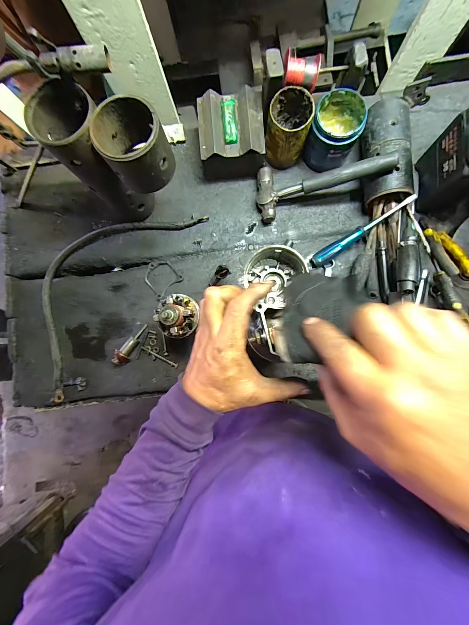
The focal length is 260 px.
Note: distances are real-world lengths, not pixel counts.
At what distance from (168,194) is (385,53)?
2.791ft

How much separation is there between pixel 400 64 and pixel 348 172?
407mm

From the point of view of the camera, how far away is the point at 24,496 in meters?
1.345

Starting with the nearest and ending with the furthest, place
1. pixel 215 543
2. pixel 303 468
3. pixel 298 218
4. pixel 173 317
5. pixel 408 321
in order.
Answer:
1. pixel 408 321
2. pixel 215 543
3. pixel 303 468
4. pixel 173 317
5. pixel 298 218

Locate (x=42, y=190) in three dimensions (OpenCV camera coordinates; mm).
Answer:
(-413, -263, 549)

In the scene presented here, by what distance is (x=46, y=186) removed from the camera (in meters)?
0.544

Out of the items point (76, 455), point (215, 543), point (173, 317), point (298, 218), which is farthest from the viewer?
point (76, 455)

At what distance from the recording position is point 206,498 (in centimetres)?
24.8

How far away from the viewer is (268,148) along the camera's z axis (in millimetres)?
507

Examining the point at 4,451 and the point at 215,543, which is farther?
the point at 4,451

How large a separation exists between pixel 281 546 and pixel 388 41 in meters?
1.229

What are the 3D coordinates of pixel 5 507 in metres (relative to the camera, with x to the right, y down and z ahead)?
(-1.173, 1.000, 1.307)

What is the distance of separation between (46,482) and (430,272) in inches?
75.79

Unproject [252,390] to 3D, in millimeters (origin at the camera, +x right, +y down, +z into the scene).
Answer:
(19, 79, 260)

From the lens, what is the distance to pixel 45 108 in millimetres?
358

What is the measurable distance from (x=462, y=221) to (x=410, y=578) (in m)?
0.569

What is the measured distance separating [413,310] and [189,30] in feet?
4.964

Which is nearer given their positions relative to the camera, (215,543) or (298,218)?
(215,543)

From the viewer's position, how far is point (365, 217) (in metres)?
0.518

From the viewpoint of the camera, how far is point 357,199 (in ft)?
1.704

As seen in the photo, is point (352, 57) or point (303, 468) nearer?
point (303, 468)

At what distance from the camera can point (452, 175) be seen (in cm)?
42.2

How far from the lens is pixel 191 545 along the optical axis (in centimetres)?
19.4
